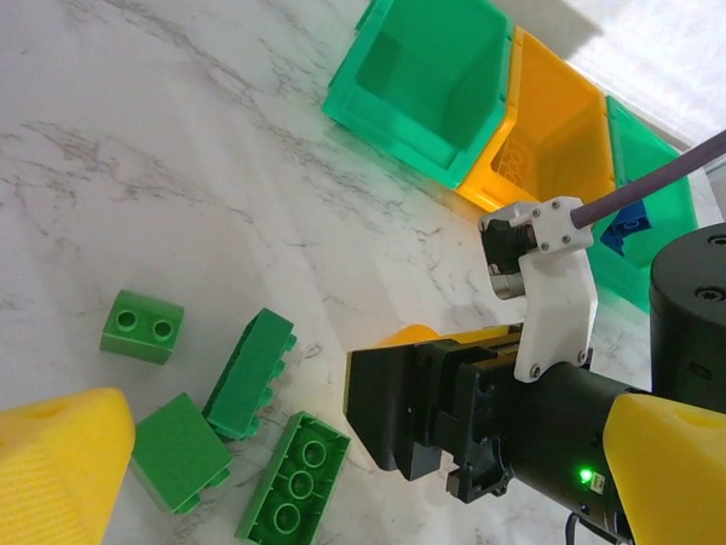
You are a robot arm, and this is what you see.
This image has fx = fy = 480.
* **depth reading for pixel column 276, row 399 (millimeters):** 265
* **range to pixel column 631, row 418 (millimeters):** 87
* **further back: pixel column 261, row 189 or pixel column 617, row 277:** pixel column 617, row 277
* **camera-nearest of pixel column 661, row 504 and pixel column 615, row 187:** pixel column 661, row 504
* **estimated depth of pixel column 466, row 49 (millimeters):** 447
